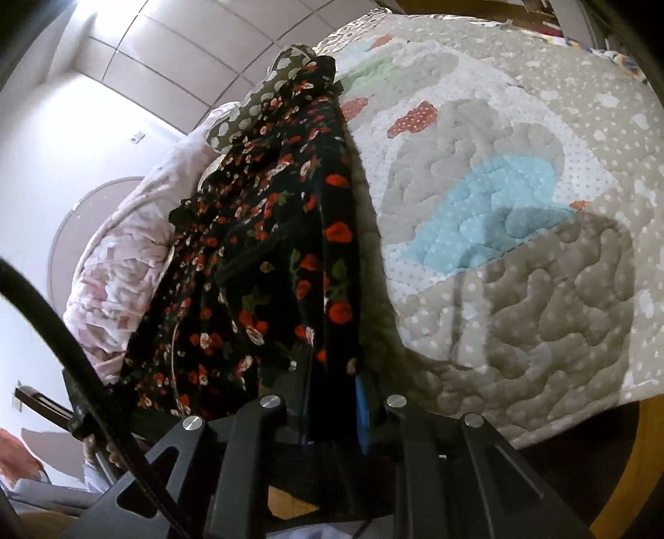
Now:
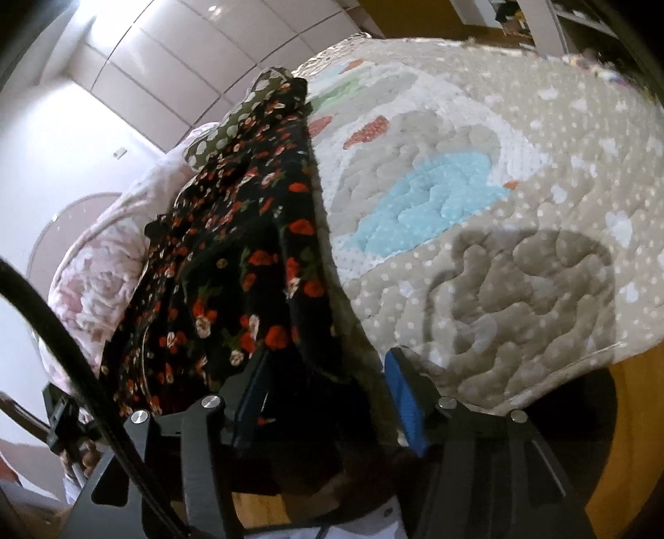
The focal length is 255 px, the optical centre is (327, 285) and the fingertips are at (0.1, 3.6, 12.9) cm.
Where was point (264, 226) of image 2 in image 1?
[311, 226]
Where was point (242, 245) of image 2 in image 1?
[290, 247]
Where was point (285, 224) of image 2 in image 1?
[324, 227]
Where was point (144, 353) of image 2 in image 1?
[174, 350]
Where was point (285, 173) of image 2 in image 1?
[321, 161]
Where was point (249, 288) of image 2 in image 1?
[303, 296]
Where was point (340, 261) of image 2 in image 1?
[396, 275]
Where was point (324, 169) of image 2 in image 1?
[367, 160]
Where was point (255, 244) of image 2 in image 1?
[304, 246]
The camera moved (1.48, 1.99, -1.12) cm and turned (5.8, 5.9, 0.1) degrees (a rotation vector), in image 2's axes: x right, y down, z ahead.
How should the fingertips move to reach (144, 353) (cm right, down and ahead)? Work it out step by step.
Match in image 1: (174, 350)
Lens distortion: too large to triangulate
Depth by eye ≈ 22.0 cm
Right of the camera ≈ -20.3 cm
Down from the camera ≈ 7.5 cm
Offset = (right, down, depth) − fingertips = (-20.3, 7.5, 22.0) − (0.1, 3.6, 12.9) = (-20.4, 3.9, 9.1) cm
Between the fingers? no
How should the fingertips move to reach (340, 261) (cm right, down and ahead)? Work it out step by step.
Match in image 1: (396, 275)
Lens distortion: small
Without the rotation = (396, 275) rotated by (-5.8, -5.9, -0.1) degrees = (369, 301)
Parallax in y = 301 − 261 = 40 px
Pixels from centre = 301 − 285 = 16 px
Depth = (focal length × move down − pixels from centre × move ahead) / parallax = (255 × 1.99 − 16 × (-1.12)) / 40 = (507.45 − (-17.92)) / 40 = 525.37 / 40 = 13.1 cm
Right of the camera = (x − centre x) × depth / focal length = (340 − 327) × 13.1 / 255 = 0.7 cm
Down from the camera = (y − centre y) × depth / focal length = (261 − 285) × 13.1 / 255 = -1.2 cm
Offset = (right, down, depth) − fingertips = (0.7, -1.2, 13.1) − (0.1, 3.6, 12.9) = (0.6, -4.8, 0.2) cm
Between the fingers? no
